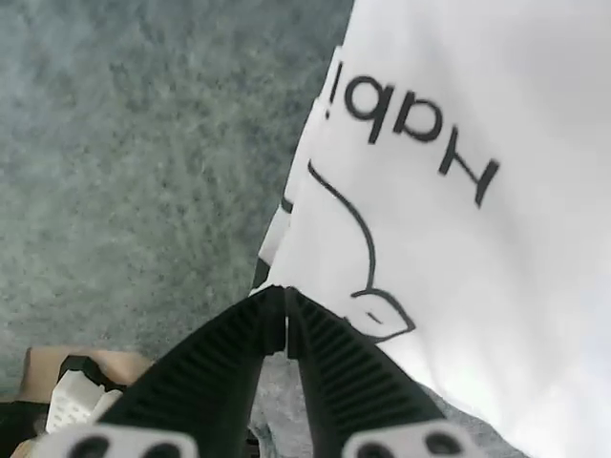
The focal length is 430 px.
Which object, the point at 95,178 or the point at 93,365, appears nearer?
the point at 95,178

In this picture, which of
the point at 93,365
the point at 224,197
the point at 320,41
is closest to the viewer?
the point at 320,41

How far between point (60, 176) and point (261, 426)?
17.7cm

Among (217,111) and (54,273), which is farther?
(54,273)

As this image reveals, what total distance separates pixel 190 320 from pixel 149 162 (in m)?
0.09

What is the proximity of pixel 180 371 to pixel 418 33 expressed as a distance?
11.7 cm

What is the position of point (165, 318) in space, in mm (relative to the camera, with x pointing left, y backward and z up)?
(70, -223, -47)

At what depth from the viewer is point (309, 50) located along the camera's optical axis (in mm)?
143

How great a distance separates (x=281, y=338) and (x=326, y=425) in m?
0.04

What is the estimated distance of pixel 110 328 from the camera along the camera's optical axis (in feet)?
0.77

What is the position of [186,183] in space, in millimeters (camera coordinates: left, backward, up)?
(47, -176, 17)

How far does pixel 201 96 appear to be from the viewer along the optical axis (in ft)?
0.51

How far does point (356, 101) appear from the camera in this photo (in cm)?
14.8

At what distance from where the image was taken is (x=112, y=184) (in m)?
0.18

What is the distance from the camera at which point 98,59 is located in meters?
0.15

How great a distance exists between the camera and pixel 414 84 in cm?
14.2

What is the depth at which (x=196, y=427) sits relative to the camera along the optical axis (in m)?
0.08
